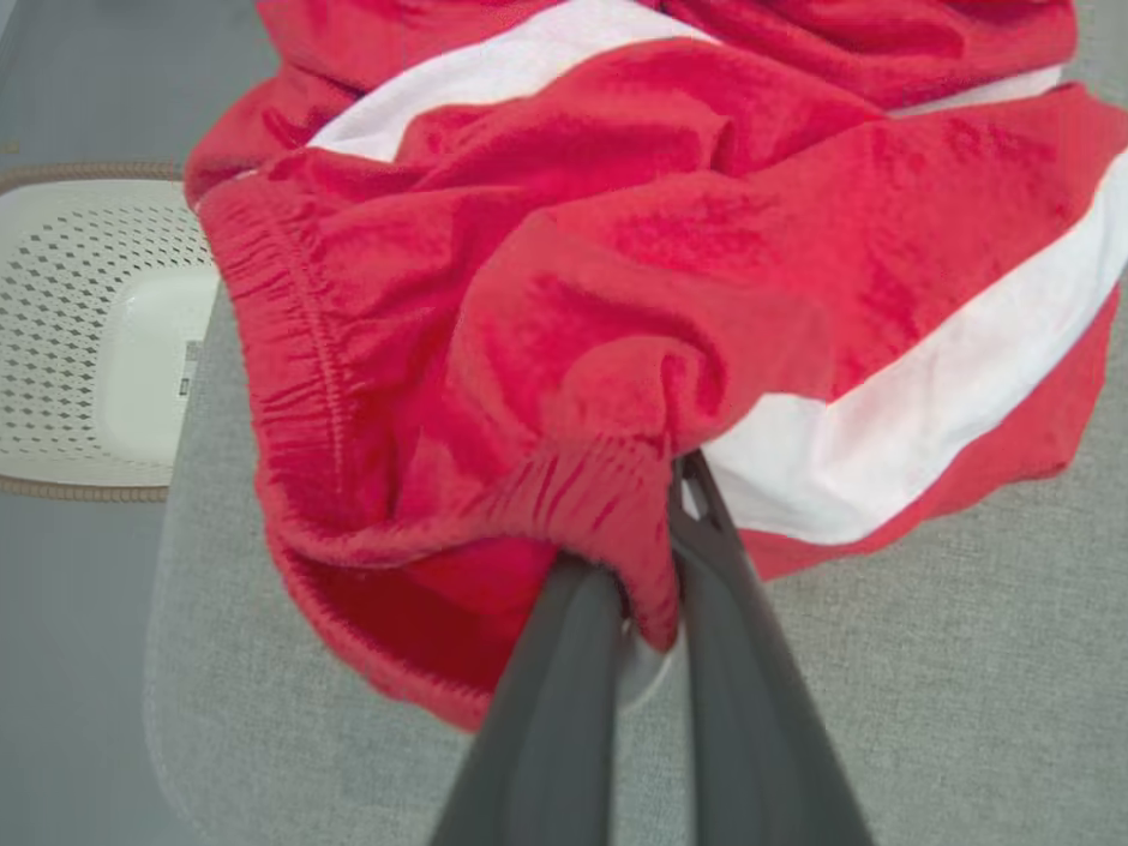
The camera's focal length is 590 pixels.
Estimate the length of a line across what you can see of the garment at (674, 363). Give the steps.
Physical size ≈ 26.8 cm
Edge pixels: (246, 363), (1103, 363)
Size in the image = 1103 − 246 = 857 px
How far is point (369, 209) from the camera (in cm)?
15.9
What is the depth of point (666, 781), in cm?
18.7
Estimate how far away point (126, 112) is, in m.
0.594
